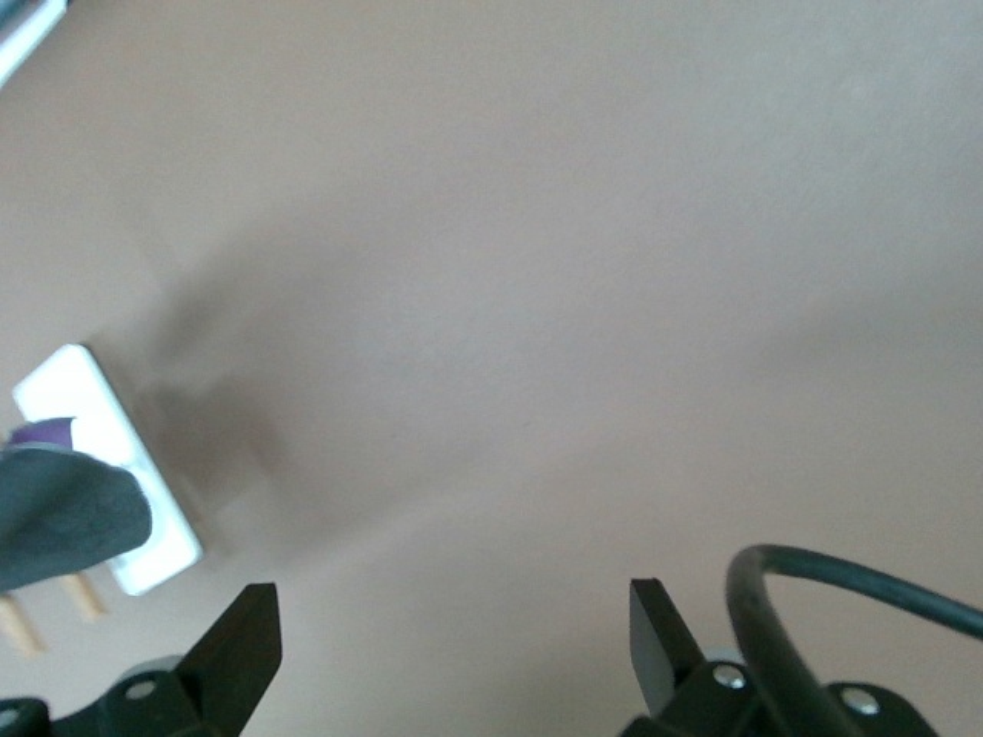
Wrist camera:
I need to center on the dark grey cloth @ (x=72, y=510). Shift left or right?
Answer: left
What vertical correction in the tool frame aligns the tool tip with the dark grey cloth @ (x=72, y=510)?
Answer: 5.4 cm down
